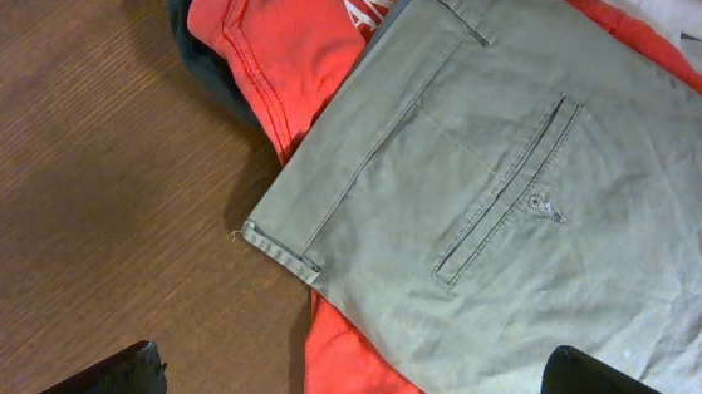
Operator: To get the tool pointing straight at the red garment at (283, 34), which way do I go and by how much, in inches? Return JSON. Positive means right and down.
Robot: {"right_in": -1.5, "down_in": -2.7}
Operator: The khaki-grey trousers at (509, 206) left of the gripper? Return JSON.
Robot: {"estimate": false}
Operator: Is it a move to the right to line the TCP up with the welt back pocket at (486, 218)? Return JSON.
Robot: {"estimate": true}
Operator: Lateral offset, tool tip to the black fabric at (207, 65), in inches? Return JSON. Count right as positive.
Robot: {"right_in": -3.0}
Operator: Tell me the distance from the viewpoint to the black fabric at (207, 65). (in inches) Return JSON.
Robot: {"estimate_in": 8.4}
